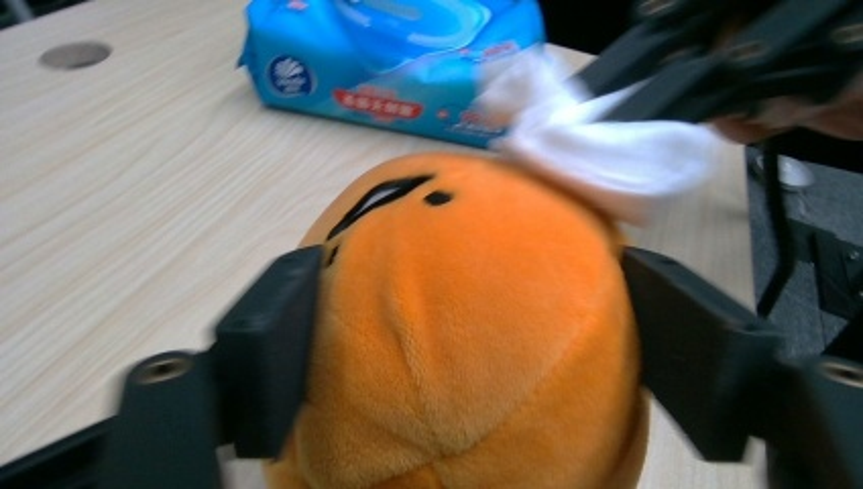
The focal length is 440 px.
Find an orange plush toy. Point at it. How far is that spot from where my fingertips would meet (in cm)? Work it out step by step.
Where the fingertips would meet: pixel (471, 270), depth ≈ 11.2 cm
Orange plush toy: pixel (475, 390), depth ≈ 7.0 cm
Forward = object depth − fingertip depth = 7.0 − 11.2 = -4.2 cm
Right of the fingertips ≈ -0.3 cm
Down from the fingertips ≈ 1.7 cm
Total distance = √(forward² + right² + down²) = √((-4.2)² + (-0.3)² + 1.7²) = 4.5 cm
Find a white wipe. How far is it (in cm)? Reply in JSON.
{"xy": [629, 166], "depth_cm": 9.8}
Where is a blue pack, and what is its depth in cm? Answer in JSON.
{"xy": [363, 62], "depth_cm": 27.5}
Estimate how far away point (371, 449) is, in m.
0.072
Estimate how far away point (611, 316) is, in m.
0.079
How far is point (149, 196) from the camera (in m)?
0.255
